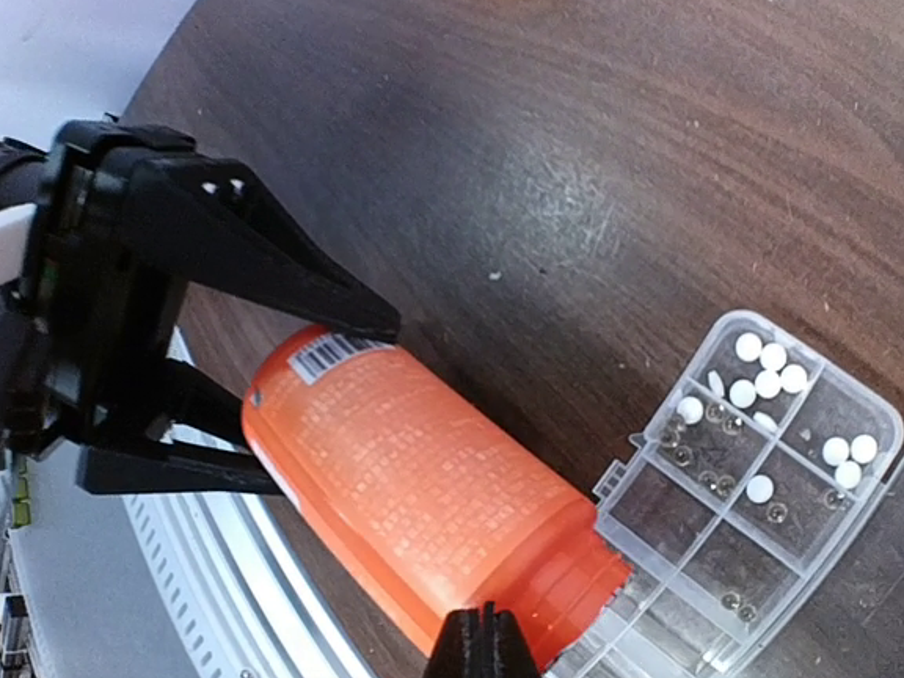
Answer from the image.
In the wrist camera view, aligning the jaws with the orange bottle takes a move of 0.9 centimetres left and 1.5 centimetres up.
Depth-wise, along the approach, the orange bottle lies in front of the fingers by 2.0 centimetres.
